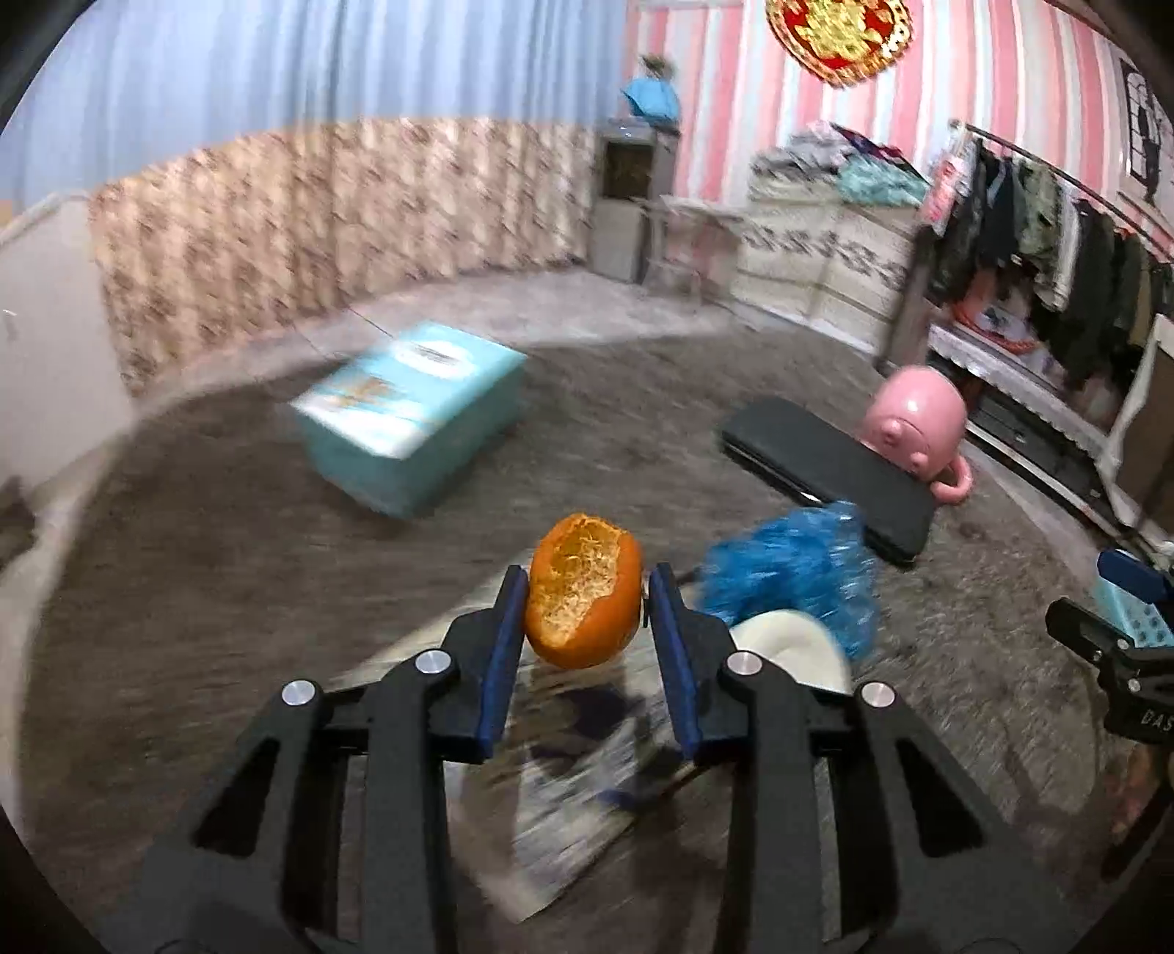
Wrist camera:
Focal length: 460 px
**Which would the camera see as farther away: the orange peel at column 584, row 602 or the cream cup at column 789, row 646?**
cream cup

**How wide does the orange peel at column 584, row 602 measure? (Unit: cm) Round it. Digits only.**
3

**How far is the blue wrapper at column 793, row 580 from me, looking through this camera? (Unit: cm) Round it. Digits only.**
15

